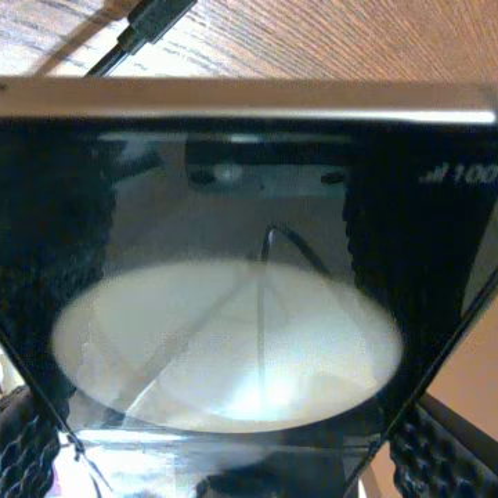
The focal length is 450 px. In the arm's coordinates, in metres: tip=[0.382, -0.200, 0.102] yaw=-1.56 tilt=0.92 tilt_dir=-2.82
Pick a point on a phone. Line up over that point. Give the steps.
Phone: pixel (230, 248)
Spot straight below the gripper: (228, 408)
Error right in the image ≈ 0.009 m
Error up in the image ≈ 0.041 m
Image right, in the arm's axes = (cos(yaw), sin(yaw)) = (cos(-1.56), sin(-1.56)) = (0.011, -1.000)
Image up, in the arm's axes = (-sin(yaw), cos(yaw)) = (1.000, 0.011)
Move = error right · image right + error up · image up = 0.009 · (0.011, -1.000) + 0.041 · (1.000, 0.011) = (0.041, -0.009) m
Target = tip + move = (0.382, -0.200) + (0.041, -0.009) = (0.423, -0.209) m
Length of the move = √(0.041² + (-0.009)²) = 0.042 m
Lined up before moving (within 0.02 m)? 0.042 ≥ 0.02, so no
